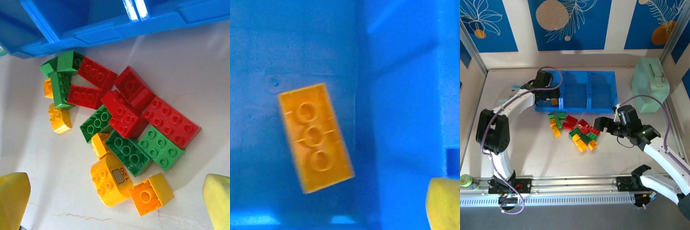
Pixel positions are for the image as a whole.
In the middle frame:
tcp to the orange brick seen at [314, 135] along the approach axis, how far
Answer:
~3 in
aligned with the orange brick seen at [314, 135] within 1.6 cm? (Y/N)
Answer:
N
